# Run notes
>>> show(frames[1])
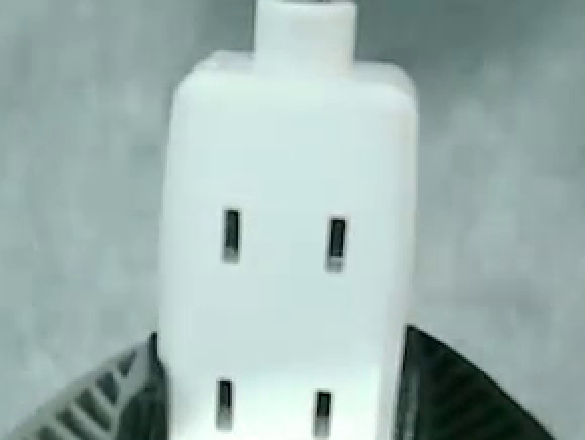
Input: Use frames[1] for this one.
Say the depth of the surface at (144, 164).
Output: It's roughly 18 centimeters from the lens.
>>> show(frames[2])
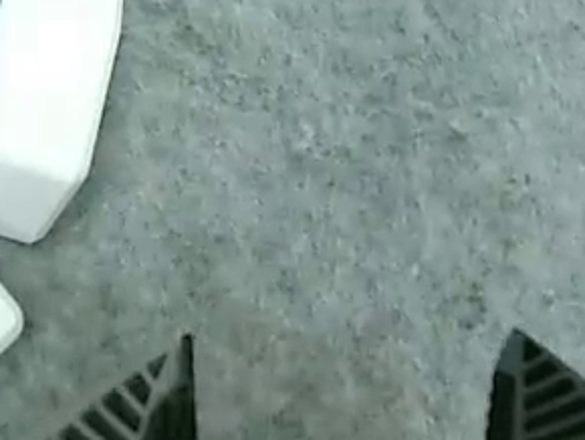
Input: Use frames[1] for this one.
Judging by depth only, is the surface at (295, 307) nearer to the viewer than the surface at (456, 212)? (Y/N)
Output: Y
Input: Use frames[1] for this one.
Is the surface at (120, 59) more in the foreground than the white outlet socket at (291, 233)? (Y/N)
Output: N
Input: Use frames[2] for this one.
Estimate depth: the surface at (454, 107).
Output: 26 centimeters or so.
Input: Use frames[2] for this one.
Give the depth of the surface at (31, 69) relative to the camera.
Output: It's about 15 centimeters away.
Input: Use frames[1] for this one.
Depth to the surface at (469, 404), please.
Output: About 11 centimeters from the camera.
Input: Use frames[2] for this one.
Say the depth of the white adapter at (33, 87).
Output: That's 15 centimeters.
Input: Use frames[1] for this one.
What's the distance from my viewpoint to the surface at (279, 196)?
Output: I'd estimate 11 centimeters.
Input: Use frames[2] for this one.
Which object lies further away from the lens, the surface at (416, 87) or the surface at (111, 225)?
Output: It would be the surface at (416, 87).
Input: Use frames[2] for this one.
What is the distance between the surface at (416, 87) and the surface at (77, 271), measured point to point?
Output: It comes to 12 centimeters.
